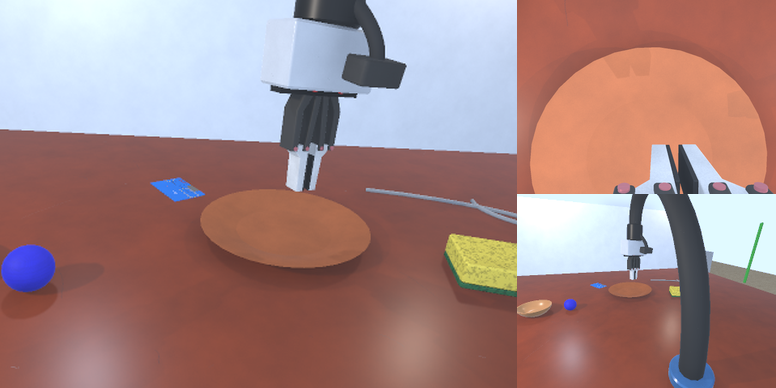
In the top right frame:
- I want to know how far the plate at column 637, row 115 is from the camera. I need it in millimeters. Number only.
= 199
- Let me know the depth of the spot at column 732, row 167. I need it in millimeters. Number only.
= 204
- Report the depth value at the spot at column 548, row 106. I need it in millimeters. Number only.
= 179
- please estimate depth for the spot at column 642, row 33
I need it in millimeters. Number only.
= 193
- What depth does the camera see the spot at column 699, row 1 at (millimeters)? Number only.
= 192
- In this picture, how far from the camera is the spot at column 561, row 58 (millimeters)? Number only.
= 192
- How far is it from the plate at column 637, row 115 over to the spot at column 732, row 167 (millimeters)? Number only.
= 105
